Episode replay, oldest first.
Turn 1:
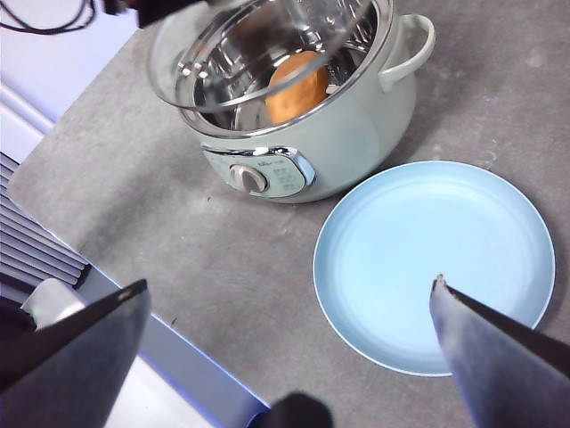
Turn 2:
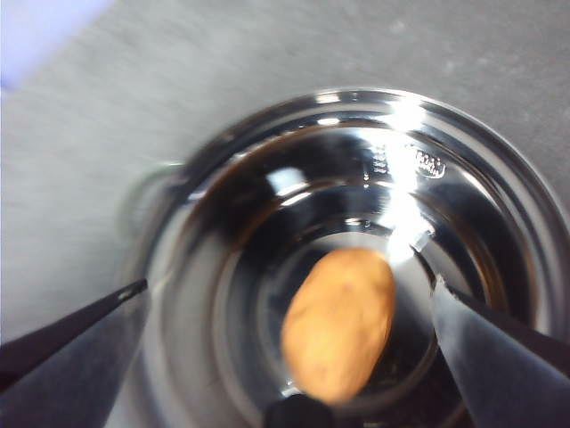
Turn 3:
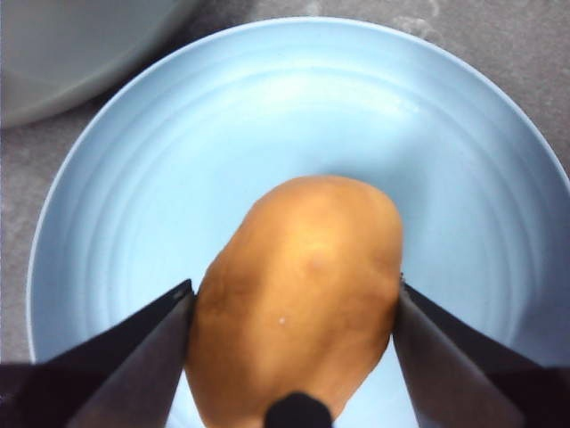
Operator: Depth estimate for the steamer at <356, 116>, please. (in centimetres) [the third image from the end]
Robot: 35.4
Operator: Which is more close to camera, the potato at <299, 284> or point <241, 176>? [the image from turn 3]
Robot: potato at <299, 284>
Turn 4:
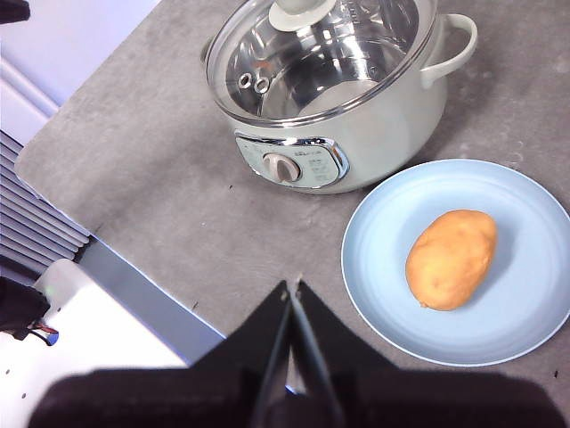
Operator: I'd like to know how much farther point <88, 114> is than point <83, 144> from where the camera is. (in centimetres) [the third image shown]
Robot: 2.8
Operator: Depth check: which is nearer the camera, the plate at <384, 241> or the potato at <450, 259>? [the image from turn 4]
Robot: potato
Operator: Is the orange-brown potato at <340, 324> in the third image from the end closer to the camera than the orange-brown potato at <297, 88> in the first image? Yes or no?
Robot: yes
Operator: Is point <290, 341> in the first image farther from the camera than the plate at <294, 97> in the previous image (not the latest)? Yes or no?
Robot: yes
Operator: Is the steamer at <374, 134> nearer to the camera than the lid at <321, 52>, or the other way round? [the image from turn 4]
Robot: steamer
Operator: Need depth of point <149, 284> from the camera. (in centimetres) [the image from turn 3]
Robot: 16.8
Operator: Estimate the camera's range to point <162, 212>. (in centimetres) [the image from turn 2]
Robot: 24.0
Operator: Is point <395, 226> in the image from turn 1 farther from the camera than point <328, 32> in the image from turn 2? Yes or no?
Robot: no
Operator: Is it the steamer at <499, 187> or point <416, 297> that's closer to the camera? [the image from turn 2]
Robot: steamer at <499, 187>
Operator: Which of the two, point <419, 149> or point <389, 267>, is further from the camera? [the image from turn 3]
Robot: point <419, 149>
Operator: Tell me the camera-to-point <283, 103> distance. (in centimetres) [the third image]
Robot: 17.2
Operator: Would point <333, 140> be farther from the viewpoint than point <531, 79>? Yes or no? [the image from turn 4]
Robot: no
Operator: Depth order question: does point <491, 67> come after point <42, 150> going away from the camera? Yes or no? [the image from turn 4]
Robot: no
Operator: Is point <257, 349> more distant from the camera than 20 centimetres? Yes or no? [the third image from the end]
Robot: yes
